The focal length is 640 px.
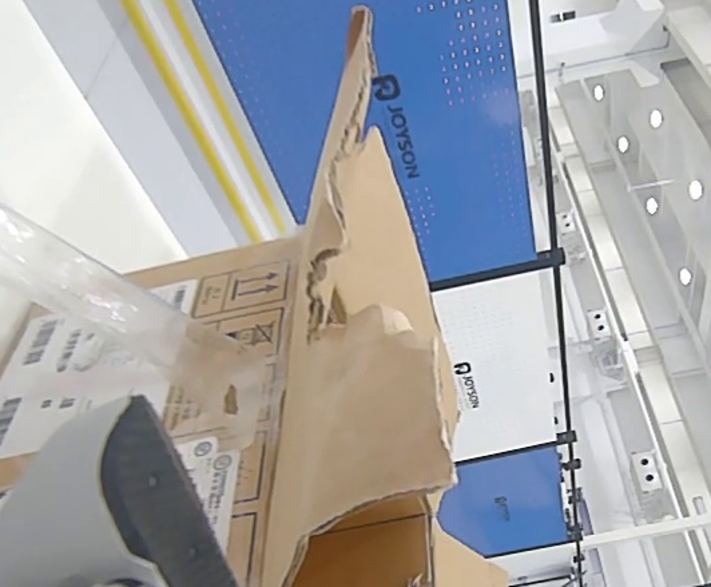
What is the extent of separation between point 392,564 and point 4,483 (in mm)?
328

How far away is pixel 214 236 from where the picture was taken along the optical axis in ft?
7.39

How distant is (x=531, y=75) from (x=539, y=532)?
3.54 m

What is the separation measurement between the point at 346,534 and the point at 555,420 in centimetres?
332.5

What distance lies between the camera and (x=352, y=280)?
41.1 cm

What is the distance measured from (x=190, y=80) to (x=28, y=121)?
1933 millimetres

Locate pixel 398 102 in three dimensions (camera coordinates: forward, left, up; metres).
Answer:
(2.363, -0.156, 0.653)

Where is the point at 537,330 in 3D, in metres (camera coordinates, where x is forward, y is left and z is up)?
(3.136, -0.905, -0.174)

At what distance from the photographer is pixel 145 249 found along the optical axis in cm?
53.6

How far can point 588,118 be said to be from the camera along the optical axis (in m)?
8.91

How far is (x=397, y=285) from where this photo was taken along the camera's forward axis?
481 millimetres

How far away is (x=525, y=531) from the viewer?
4594mm

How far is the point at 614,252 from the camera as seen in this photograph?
26.075 feet

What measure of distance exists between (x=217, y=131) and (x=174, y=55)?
0.849 ft

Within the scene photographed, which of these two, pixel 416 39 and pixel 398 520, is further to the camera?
pixel 416 39

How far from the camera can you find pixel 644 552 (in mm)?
6005

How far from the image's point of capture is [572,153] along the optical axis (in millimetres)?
8666

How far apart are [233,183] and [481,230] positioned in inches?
38.87

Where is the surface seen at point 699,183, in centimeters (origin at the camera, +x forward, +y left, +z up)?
(717.6, -395.5, 132.6)
